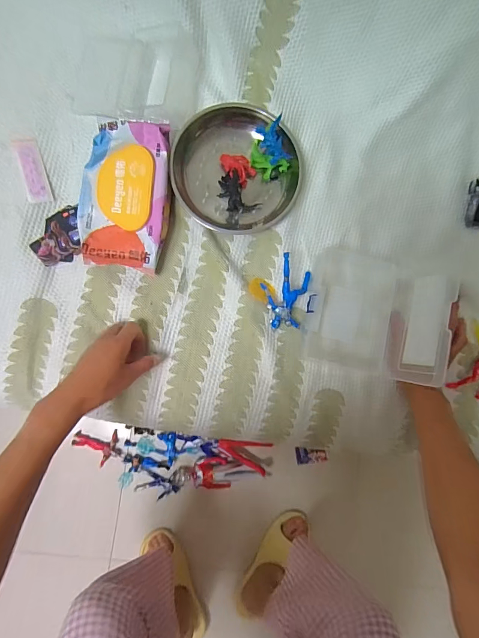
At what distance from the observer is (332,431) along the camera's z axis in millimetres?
546

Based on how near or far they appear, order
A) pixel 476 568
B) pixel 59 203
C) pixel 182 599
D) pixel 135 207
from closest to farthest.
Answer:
pixel 476 568 < pixel 135 207 < pixel 59 203 < pixel 182 599

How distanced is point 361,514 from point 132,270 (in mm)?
811

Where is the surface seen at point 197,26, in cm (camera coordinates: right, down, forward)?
(-5.9, -41.5, 50.3)

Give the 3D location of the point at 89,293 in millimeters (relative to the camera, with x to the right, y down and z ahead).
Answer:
(-216, -37, 508)

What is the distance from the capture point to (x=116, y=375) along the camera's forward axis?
0.424m

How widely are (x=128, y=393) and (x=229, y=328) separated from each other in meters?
0.174

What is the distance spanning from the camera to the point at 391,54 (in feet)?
1.604

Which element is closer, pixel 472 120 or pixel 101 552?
pixel 472 120

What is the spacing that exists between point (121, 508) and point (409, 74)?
3.435ft

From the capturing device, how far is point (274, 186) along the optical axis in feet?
1.762

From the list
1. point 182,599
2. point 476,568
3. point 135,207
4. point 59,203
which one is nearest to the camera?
point 476,568

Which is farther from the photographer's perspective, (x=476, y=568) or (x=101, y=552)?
(x=101, y=552)

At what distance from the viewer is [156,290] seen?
512mm

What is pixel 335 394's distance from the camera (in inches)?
20.86

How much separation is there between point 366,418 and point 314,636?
13.18 inches

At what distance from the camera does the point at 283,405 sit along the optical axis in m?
0.525

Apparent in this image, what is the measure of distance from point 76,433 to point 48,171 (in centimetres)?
62.0

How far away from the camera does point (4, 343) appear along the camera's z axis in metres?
0.491

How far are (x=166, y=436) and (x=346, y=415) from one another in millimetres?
503

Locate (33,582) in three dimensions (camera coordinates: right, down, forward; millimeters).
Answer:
(-450, 577, 774)

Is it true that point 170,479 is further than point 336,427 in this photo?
Yes

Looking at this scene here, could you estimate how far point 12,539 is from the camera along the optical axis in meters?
0.334
